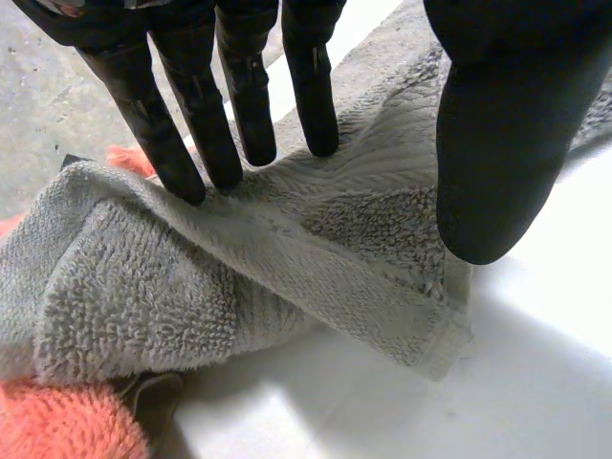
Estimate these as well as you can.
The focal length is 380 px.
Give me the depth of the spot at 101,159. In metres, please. 0.539 m from the camera.
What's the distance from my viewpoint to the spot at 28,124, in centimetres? Its depth is about 48.8 cm.
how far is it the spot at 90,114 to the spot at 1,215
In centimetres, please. Estimated: 18.0 cm.
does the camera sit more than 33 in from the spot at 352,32 no
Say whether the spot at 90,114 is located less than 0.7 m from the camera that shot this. yes
